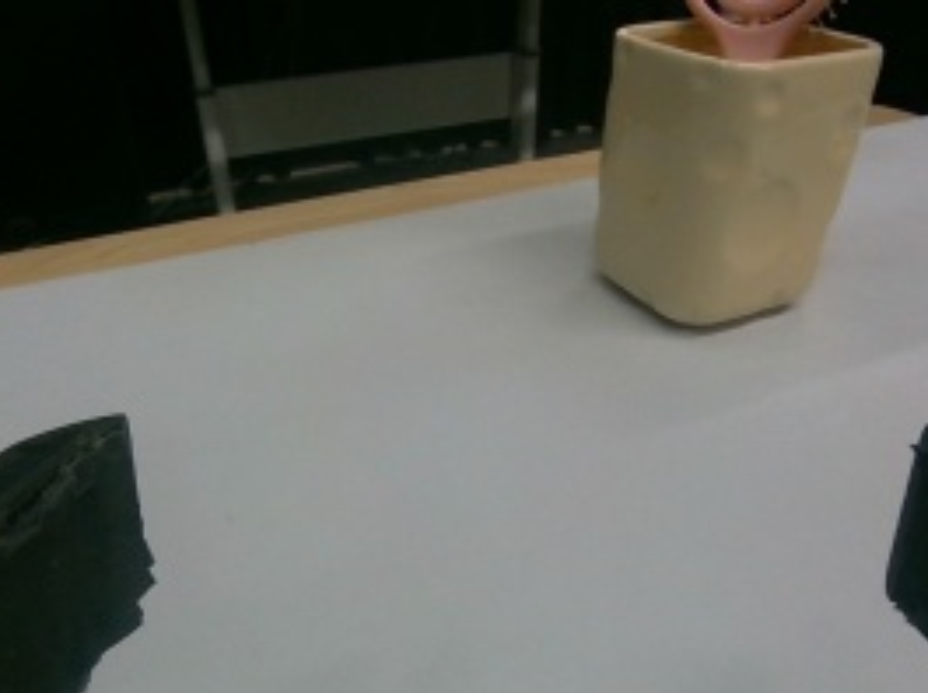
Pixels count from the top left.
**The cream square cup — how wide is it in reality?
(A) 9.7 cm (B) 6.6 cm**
A

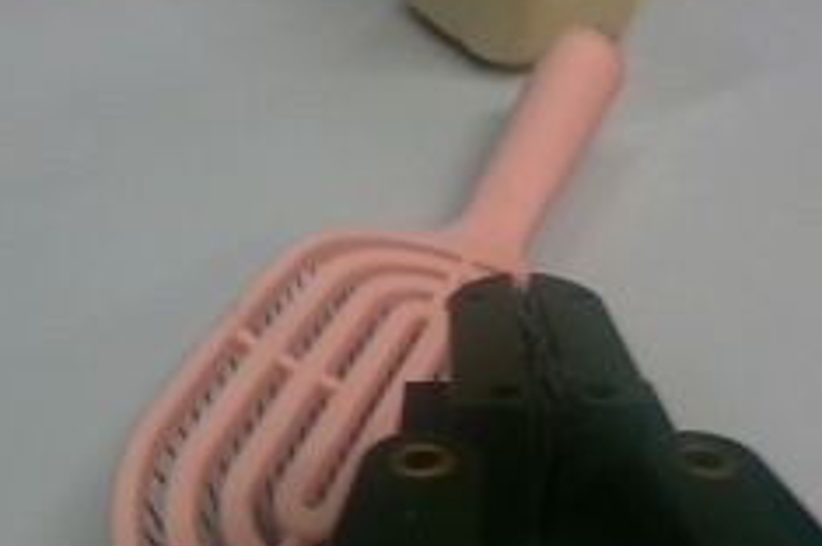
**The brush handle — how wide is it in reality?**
2.4 cm

